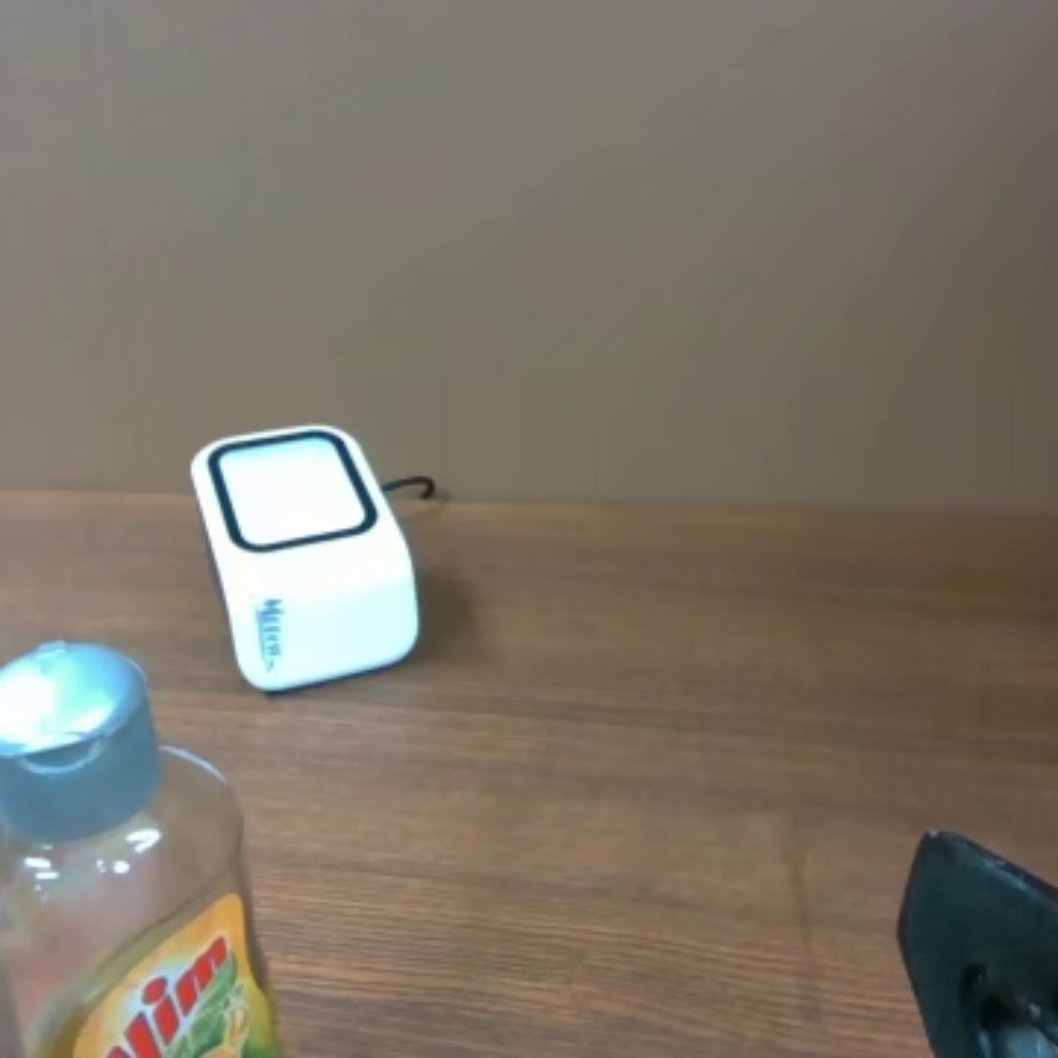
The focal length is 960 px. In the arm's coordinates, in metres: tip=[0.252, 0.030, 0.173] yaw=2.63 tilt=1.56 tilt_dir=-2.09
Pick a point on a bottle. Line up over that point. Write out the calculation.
Bottle: at (121, 959)
Where the gripper would land: below the picture
Error right in the picture ≈ -0.063 m
Error up in the picture ≈ 0.057 m
Picture right, in the arm's axes = (cos(yaw), sin(yaw)) = (cos(2.63), sin(2.63)) = (-0.872, 0.490)
Picture up, in the arm's axes = (-sin(yaw), cos(yaw)) = (-0.490, -0.872)
Move = error right × picture right + error up × picture up = -0.063 × (-0.872, 0.490) + 0.057 × (-0.490, -0.872) = (0.027, -0.081) m
Target = tip + move = (0.252, 0.030) + (0.027, -0.081) = (0.279, -0.051) m
Distance to move = √(0.027² + (-0.081)²) = 0.085 m
Lined up before moving (within 0.02 m)? 0.085 ≥ 0.02, so no
